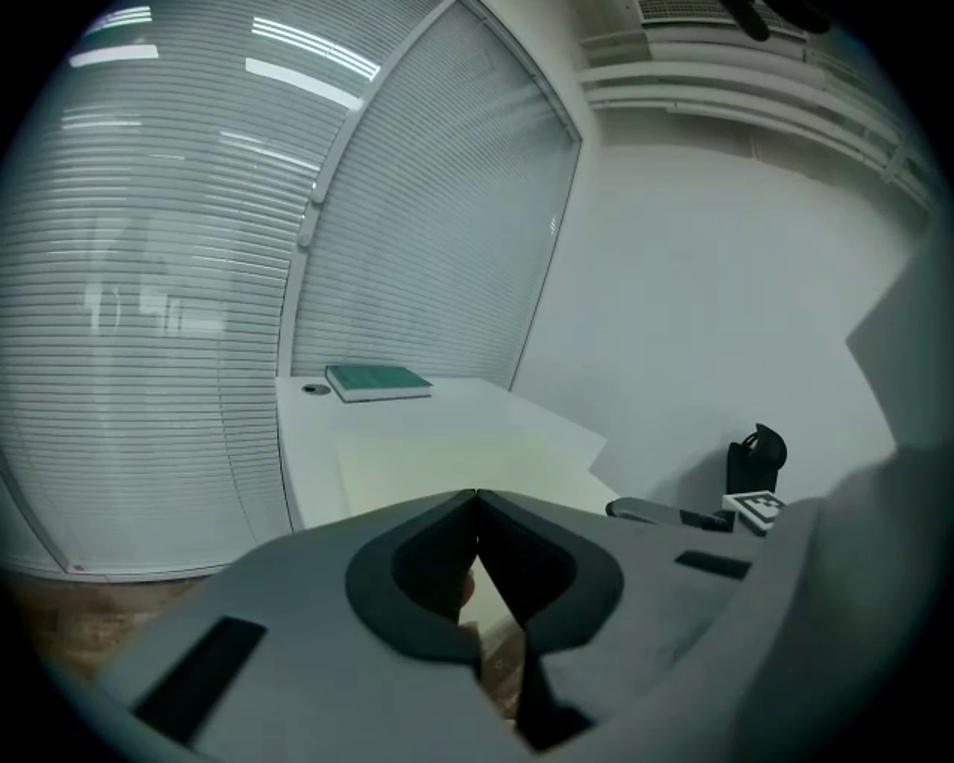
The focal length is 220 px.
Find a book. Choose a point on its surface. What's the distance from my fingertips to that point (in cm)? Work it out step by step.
Where the fingertips would meet: at (493, 482), depth ≈ 11.0 cm
Book: at (355, 382), depth ≈ 50.7 cm
Ahead = object depth - fingertip depth = 50.7 - 11.0 = 39.7 cm
Right of the fingertips ≈ -30.6 cm
Down from the fingertips ≈ -4.6 cm
Total distance = √(ahead² + right² + down²) = √(39.7² + (-30.6)² + (-4.6)²) = 50.3 cm
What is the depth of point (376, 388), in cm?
51.8
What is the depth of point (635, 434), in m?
0.967
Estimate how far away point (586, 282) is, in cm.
106.2
